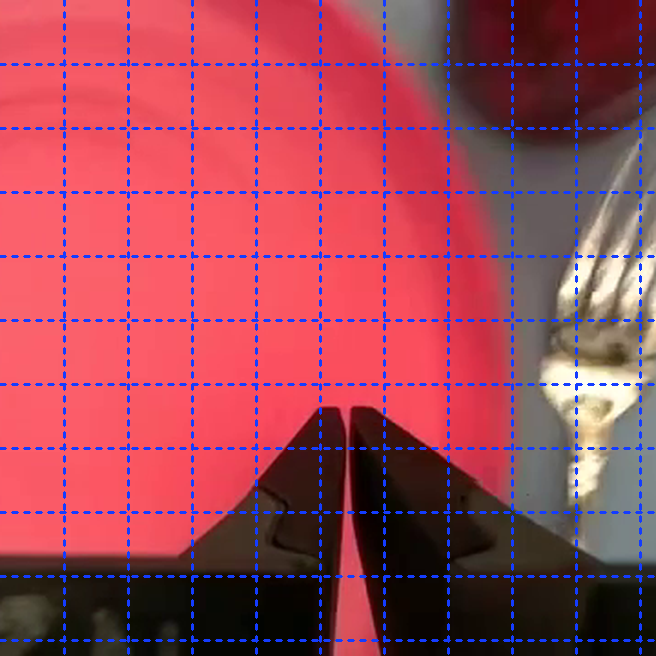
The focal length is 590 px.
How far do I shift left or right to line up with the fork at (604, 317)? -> 2.7 inches to the right
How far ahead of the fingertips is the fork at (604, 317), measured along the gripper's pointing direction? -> 1.7 inches
